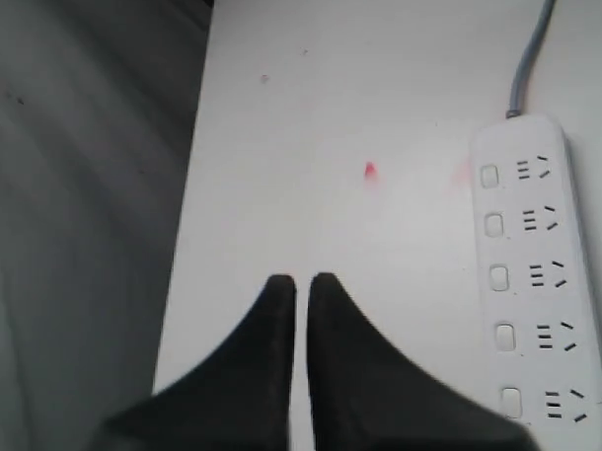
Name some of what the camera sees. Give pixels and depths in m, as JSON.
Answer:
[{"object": "strip", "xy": [536, 280], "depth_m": 0.344}]

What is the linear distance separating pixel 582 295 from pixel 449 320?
0.334 ft

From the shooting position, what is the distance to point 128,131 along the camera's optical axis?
919 millimetres

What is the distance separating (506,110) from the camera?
436mm

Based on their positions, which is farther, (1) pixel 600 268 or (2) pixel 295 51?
(2) pixel 295 51

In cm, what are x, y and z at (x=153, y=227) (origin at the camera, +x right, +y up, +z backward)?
(-27.8, -0.3, -91.7)

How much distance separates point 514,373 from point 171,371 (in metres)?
0.370

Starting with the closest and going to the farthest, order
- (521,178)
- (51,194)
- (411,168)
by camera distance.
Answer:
(521,178), (411,168), (51,194)

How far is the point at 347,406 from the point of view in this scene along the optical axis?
2.50 inches

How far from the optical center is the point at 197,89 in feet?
3.626

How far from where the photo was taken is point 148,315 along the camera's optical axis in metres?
0.862

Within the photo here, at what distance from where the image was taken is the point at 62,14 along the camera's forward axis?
852mm

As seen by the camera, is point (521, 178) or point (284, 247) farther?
point (284, 247)

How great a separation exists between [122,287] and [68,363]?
148 millimetres

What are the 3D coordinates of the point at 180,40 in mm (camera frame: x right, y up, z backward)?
(-277, 423, -1095)

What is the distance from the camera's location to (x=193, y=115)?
107.8 centimetres

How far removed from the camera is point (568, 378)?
1.028 ft

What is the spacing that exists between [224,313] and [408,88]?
12.35 inches
